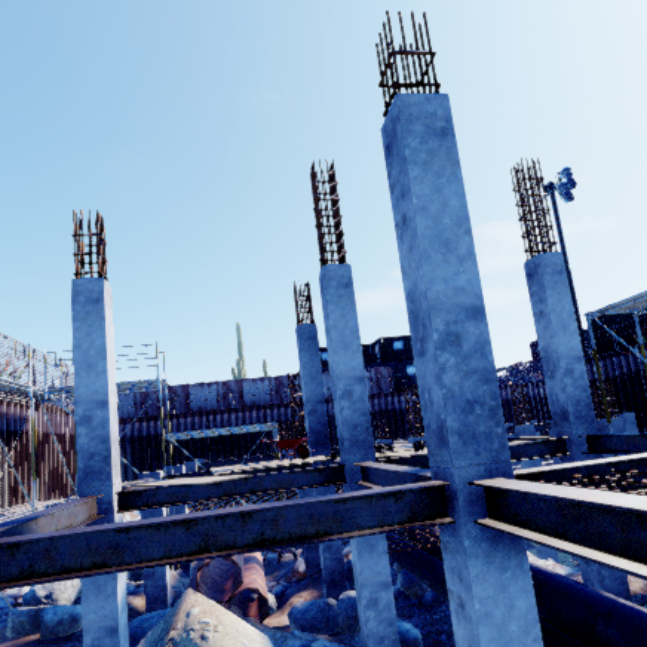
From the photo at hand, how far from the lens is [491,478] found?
4.50 meters

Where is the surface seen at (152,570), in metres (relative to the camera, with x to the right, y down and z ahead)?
(-4.74, 6.86, 12.48)

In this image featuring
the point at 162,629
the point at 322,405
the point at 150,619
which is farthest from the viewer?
the point at 322,405

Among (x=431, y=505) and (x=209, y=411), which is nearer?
(x=431, y=505)

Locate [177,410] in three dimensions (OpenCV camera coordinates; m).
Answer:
(-10.90, 6.57, 34.72)

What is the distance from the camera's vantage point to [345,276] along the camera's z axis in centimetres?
1019

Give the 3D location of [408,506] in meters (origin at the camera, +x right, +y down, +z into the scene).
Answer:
(0.84, 1.83, 4.57)

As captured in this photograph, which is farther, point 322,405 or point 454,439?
point 322,405

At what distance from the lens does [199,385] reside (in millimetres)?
35477

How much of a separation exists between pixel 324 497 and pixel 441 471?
4.06 feet

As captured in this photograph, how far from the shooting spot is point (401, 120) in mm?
5340

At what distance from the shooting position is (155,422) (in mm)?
32039

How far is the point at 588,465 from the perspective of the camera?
15.8 feet

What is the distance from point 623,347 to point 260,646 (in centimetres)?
2744

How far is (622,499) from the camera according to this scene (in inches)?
112

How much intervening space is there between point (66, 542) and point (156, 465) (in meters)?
29.8

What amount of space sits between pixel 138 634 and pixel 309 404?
286 inches

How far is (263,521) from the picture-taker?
170 inches

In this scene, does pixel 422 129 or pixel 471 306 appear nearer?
pixel 471 306

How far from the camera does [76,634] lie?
1073 cm

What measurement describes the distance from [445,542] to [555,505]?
1640mm

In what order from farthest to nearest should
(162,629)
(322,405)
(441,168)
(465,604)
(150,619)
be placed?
(322,405) → (150,619) → (162,629) → (441,168) → (465,604)

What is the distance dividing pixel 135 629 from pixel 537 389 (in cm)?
3912
